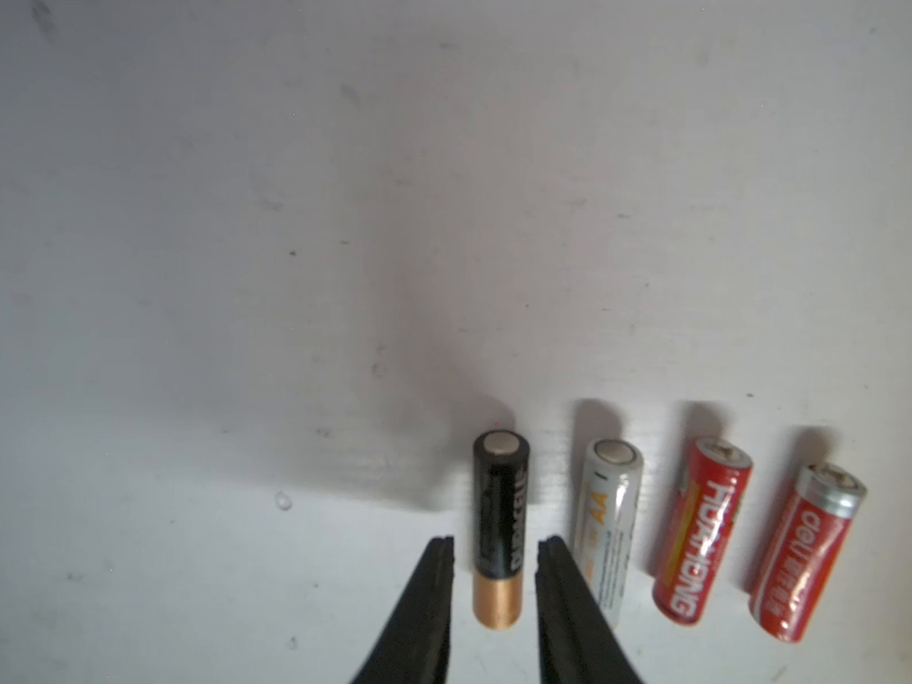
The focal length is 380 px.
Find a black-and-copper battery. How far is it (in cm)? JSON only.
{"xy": [501, 450], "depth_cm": 9.0}
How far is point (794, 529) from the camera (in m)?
0.10
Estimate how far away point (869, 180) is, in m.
0.08
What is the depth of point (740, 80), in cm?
7.8
